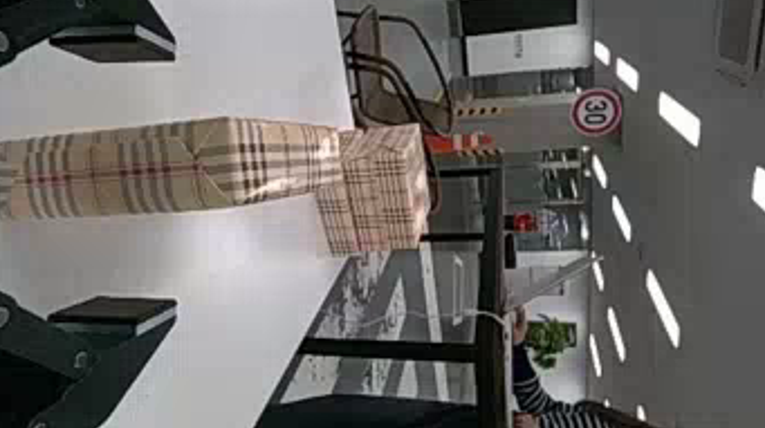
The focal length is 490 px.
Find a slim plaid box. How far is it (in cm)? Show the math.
Location: (198, 164)
Edge pixels: (163, 126), (171, 211)
Size in pixels = sqrt((171 - 163)^2 + (211 - 126)^2) = 85 px
Actual size ≈ 3.0 cm
Depth = focal length * actual size / size in pixels = 490 * 3.0 / 85 = 17.3 cm
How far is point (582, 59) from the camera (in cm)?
726.1
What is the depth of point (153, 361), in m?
0.261
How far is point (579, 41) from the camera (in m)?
7.206
